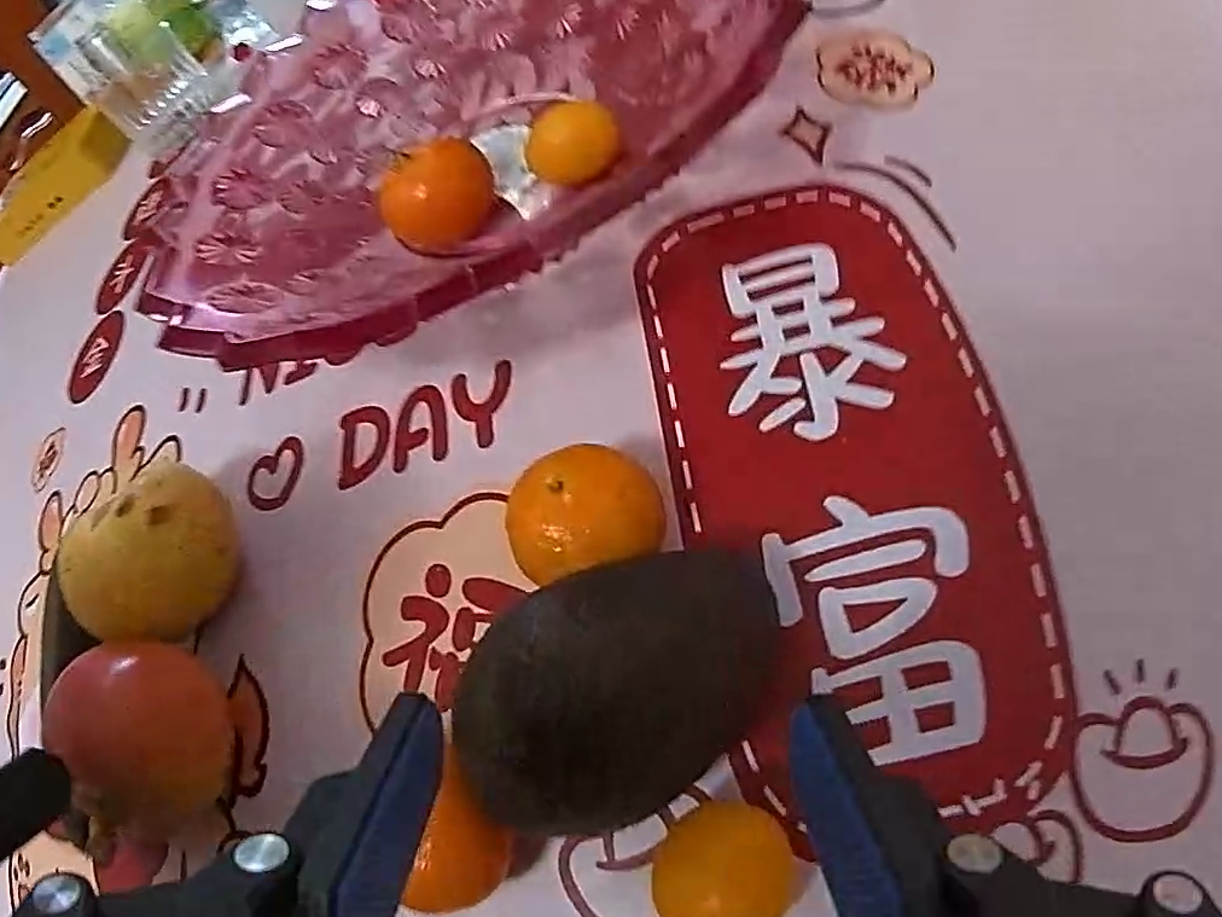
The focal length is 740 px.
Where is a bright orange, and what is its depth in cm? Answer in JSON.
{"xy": [582, 509], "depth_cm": 17.8}
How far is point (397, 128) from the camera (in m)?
0.312
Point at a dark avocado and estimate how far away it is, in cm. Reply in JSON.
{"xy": [615, 684], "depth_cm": 14.3}
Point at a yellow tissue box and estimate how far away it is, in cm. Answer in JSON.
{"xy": [85, 149], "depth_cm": 44.4}
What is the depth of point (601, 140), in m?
0.243
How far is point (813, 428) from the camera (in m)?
0.202
